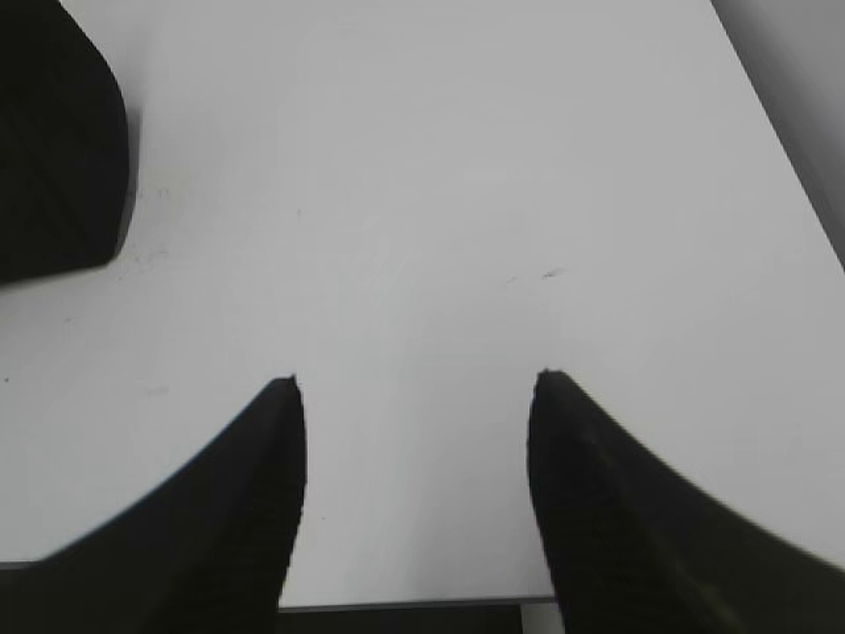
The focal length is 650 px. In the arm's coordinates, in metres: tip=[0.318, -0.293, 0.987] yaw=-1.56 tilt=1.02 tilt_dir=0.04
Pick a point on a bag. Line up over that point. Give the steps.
Bag: pixel (52, 134)
Going straight down, the gripper lands at: (435, 608)
Error right in the picture ≈ -0.202 m
Error up in the picture ≈ 0.228 m
Picture right, in the arm's axes = (cos(yaw), sin(yaw)) = (cos(-1.56), sin(-1.56)) = (0.011, -1.000)
Picture up, in the arm's axes = (-sin(yaw), cos(yaw)) = (1.000, 0.011)
Move = error right × picture right + error up × picture up = -0.202 × (0.011, -1.000) + 0.228 × (1.000, 0.011) = (0.226, 0.205) m
Goal = tip + move = (0.318, -0.293) + (0.226, 0.205) = (0.544, -0.088) m
Distance to move = √(0.226² + 0.205²) = 0.305 m
Already lined up (within 0.02 m)? 0.305 ≥ 0.02, so no
